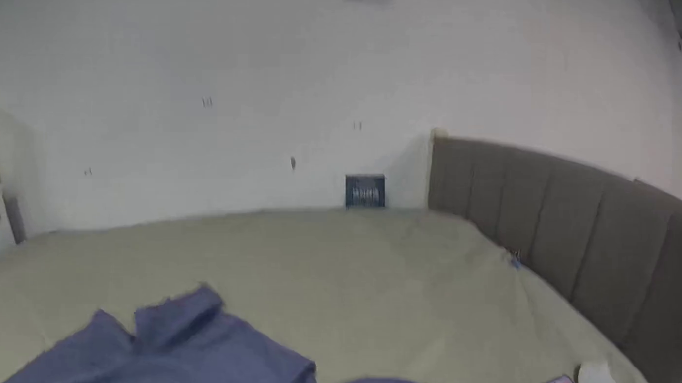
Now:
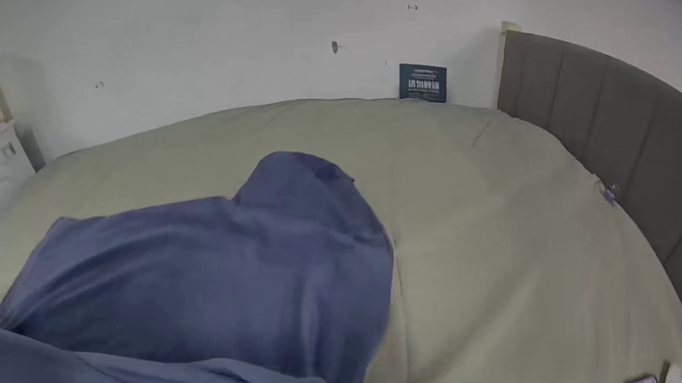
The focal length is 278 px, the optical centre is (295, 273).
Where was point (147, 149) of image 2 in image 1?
[133, 241]
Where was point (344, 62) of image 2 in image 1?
[300, 175]
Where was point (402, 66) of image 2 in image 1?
[347, 178]
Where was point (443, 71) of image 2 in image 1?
[382, 178]
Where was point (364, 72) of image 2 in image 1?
[316, 184]
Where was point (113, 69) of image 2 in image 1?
[104, 159]
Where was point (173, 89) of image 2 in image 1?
[154, 189]
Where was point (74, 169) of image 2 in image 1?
[60, 247]
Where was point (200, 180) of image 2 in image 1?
[188, 274]
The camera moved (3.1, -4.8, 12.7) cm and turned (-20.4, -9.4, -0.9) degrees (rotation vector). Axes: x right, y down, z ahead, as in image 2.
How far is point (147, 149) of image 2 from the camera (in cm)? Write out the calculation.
Match in image 1: (133, 241)
Lens distortion: too large to triangulate
Depth ≈ 69.6 cm
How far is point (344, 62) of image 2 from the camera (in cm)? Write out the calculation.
Match in image 1: (300, 175)
Lens distortion: too large to triangulate
Depth ≈ 76.4 cm
